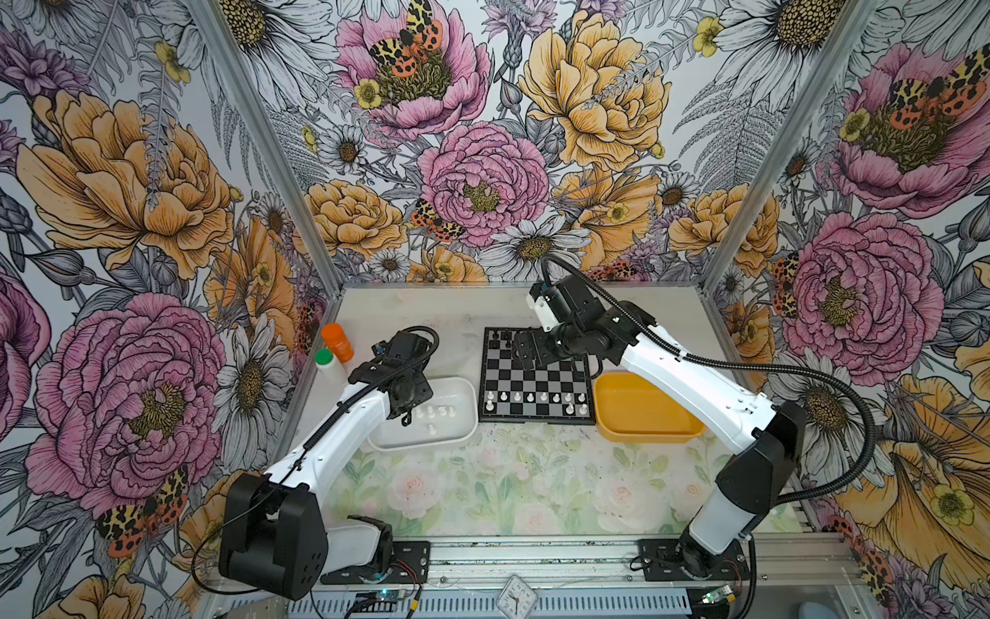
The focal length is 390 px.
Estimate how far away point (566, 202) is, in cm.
106.9
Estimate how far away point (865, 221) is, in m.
0.739
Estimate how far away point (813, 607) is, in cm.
69.3
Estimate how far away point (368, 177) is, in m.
1.006
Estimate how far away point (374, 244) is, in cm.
118.3
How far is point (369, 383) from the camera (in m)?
0.564
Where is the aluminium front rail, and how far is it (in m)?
(814, 557), 0.766 m
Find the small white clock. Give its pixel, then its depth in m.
(516, 600), 0.695 m
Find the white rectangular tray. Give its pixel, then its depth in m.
(450, 417), 0.941 m
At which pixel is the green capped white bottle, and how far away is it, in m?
(331, 370), 0.953 m
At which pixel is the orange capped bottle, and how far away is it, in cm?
(334, 334), 97.8 cm
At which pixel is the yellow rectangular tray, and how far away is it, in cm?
(617, 405), 99.1 cm
